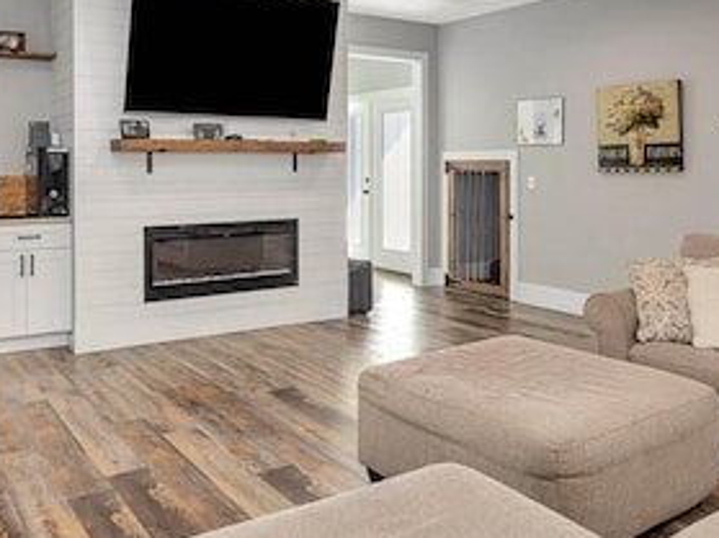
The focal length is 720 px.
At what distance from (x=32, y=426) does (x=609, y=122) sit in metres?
4.68

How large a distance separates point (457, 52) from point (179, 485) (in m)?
5.47

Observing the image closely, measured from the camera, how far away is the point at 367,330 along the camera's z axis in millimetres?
5466

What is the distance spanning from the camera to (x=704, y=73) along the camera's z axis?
515 cm

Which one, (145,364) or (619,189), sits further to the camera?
(619,189)

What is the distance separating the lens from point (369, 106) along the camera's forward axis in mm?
8287

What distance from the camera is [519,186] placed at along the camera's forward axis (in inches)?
261

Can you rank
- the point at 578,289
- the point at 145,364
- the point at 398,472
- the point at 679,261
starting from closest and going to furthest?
1. the point at 398,472
2. the point at 679,261
3. the point at 145,364
4. the point at 578,289

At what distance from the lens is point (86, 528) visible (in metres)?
2.45

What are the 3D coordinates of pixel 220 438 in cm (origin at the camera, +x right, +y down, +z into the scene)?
(-64, 75, 327)

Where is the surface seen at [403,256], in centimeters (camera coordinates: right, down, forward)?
(46, -18, 812)

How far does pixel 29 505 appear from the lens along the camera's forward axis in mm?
2593

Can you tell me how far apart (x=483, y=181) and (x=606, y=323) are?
147 inches

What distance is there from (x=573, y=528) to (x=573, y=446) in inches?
27.8

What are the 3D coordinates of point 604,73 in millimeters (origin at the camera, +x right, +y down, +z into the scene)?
(1939, -1593, 5778)

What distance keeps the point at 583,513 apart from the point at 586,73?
451cm

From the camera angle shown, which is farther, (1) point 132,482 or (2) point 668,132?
(2) point 668,132

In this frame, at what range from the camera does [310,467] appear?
3014 mm

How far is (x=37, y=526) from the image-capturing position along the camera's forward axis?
8.04 ft

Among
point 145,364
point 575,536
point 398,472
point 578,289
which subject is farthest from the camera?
point 578,289

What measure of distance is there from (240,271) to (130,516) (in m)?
2.88

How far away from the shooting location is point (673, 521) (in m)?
2.67

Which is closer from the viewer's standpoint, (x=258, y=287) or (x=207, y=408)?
(x=207, y=408)
